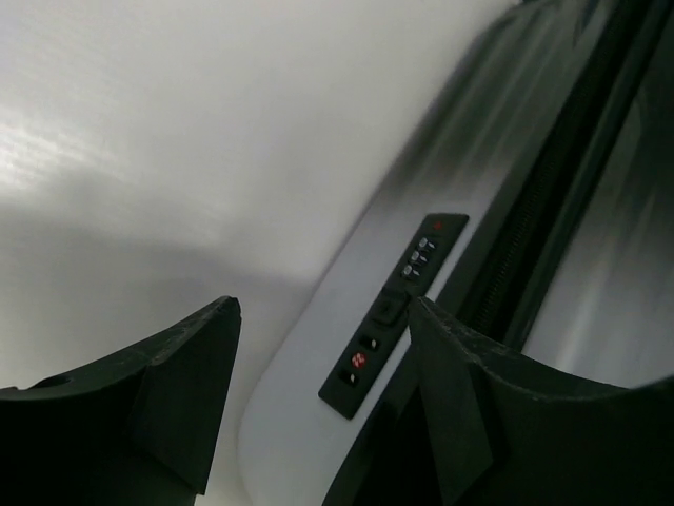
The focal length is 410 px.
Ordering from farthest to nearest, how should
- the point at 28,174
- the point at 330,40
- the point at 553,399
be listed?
1. the point at 330,40
2. the point at 28,174
3. the point at 553,399

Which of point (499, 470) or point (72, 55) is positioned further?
point (72, 55)

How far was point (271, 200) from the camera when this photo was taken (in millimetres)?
219

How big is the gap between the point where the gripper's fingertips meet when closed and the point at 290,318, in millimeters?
88

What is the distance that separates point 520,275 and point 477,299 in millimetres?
19

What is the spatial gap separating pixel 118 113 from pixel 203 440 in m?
0.14

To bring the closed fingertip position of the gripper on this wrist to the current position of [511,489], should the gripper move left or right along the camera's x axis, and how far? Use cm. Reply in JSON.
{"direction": "right", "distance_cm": 3.5}

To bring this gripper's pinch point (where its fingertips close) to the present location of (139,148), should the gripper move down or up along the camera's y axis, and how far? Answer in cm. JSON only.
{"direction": "up", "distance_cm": 6.5}

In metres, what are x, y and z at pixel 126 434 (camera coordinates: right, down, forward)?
(-0.038, 0.031, 0.072)

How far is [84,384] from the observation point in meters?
0.07

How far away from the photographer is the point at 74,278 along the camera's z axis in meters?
0.17

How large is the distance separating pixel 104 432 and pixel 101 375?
1.6 centimetres

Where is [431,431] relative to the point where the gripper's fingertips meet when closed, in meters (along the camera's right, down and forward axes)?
(0.033, 0.035, -0.029)

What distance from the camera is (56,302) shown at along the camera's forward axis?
17.1 centimetres

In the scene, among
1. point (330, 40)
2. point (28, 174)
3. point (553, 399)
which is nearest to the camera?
point (553, 399)

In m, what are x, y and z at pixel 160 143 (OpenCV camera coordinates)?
(-0.081, -0.052, 0.186)

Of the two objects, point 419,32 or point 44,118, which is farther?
point 419,32

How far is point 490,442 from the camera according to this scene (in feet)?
0.24

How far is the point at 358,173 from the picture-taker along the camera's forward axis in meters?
0.25

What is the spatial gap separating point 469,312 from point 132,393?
0.339 ft

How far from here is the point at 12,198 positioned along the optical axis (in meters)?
0.16

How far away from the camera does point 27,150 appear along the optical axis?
0.16m

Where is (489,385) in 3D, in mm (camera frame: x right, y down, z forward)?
(27, 23, 74)

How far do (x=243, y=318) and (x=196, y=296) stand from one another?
0.03 meters

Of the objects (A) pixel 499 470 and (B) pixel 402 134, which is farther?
(B) pixel 402 134

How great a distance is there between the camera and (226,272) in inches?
8.26
